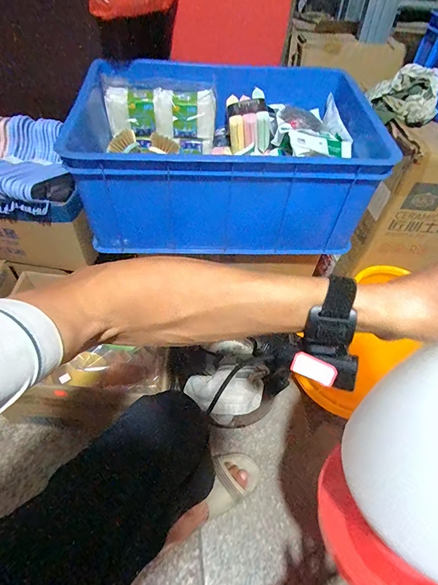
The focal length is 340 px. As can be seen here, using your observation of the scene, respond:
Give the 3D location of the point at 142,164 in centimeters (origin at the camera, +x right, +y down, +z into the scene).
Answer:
(-13.0, -21.7, 57.9)

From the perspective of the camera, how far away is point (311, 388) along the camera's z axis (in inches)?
33.98

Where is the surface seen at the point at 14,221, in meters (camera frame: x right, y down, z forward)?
(-0.474, -0.165, 0.790)

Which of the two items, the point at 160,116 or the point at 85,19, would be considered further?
the point at 85,19

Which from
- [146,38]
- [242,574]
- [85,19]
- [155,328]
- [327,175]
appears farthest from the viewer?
[85,19]

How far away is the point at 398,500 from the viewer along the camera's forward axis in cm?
34.4

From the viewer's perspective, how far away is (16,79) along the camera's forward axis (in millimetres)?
1150

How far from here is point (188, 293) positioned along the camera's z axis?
278 millimetres

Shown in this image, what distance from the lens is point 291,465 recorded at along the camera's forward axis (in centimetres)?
82.6

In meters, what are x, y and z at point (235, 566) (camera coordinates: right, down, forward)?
(0.034, 0.554, 0.688)

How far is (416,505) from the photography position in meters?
0.333

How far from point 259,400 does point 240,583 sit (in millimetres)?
363

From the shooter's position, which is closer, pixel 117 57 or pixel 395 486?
pixel 395 486

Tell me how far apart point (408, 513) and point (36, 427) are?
2.813 feet

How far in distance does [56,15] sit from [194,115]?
0.580 meters

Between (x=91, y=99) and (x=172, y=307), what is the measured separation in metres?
0.692

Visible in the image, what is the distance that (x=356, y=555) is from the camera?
0.443m

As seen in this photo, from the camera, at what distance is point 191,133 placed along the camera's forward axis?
33.61 inches

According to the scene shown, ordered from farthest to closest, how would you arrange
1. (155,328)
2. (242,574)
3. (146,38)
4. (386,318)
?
(146,38) → (242,574) → (155,328) → (386,318)

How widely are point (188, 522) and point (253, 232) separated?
60.1 cm

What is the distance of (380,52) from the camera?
2.985ft

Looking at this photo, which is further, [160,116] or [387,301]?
[160,116]

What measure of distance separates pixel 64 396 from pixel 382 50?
1.173 metres
